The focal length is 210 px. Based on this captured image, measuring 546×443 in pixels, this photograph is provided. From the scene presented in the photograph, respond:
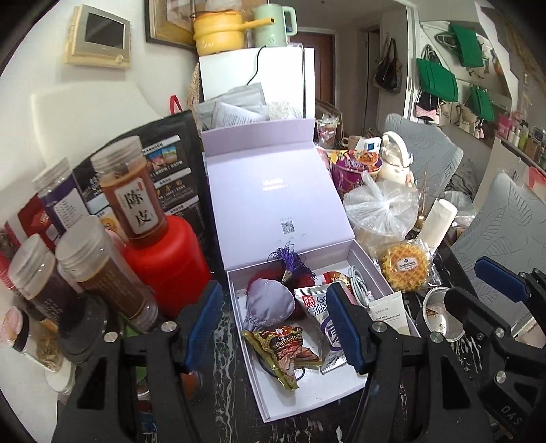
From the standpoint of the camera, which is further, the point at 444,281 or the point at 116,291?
the point at 444,281

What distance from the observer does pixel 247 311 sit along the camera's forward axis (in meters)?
0.258

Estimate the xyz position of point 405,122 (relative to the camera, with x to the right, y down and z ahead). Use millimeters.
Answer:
(560, -453, 662)

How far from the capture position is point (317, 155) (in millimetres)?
398

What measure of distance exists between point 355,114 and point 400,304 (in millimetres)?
3339

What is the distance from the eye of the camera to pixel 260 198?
35.2cm

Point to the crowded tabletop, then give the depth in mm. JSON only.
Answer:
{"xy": [235, 402], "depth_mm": 207}

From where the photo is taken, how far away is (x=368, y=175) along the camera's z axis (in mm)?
392

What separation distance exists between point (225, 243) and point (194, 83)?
44.5 centimetres

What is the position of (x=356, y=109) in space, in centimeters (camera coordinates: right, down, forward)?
(130.7, -187.8, 265.3)

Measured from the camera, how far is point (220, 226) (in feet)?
1.082

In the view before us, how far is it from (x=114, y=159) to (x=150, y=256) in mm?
114

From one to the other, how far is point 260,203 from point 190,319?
0.922 ft

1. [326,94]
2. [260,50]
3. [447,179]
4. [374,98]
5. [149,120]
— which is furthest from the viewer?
[326,94]

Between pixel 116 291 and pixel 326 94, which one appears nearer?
pixel 116 291

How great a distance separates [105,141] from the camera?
293mm

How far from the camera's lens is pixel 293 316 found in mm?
270

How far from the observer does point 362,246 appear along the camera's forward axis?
13.69 inches
